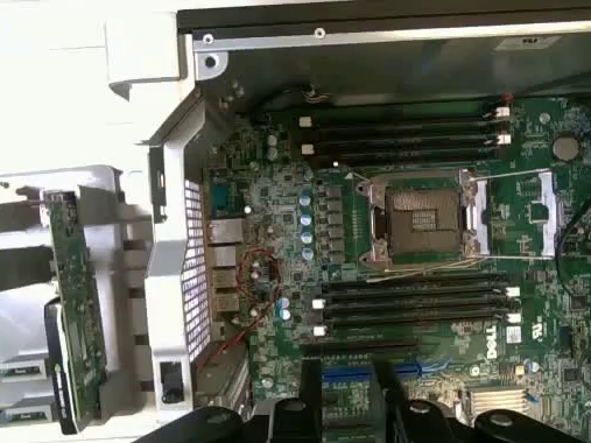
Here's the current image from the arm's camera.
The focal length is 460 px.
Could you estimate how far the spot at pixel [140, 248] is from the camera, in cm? 38.3cm.
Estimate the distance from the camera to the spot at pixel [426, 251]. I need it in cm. 35.5cm.
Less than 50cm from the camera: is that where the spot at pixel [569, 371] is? Yes.
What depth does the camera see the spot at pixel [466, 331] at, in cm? 35.6cm.
